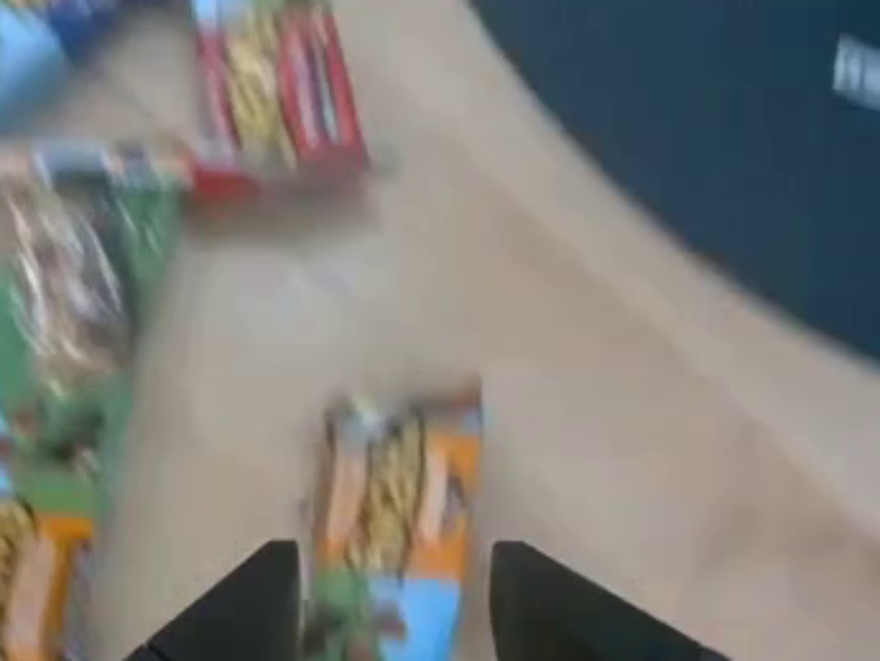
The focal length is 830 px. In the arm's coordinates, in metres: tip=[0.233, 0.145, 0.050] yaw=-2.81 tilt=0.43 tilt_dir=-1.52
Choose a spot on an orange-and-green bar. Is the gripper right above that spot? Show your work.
Orange-and-green bar: at (383, 542)
Going straight down, the gripper lands at: (332, 540)
Error right in the image ≈ 0.011 m
Error up in the image ≈ 0.001 m
Image right, in the arm's axes = (cos(yaw), sin(yaw)) = (cos(-2.81), sin(-2.81)) = (-0.946, -0.326)
Image up, in the arm's axes = (-sin(yaw), cos(yaw)) = (0.326, -0.946)
Move = error right * image right + error up * image up = 0.011 * (-0.946, -0.326) + 0.001 * (0.326, -0.946) = (-0.010, -0.005) m
Target = tip + move = (0.233, 0.145) + (-0.010, -0.005) = (0.223, 0.140) m
Length of the move = sqrt((-0.010)^2 + (-0.005)^2) = 0.011 m
Lined up (within 0.02 m)? 0.011 < 0.02, so yes
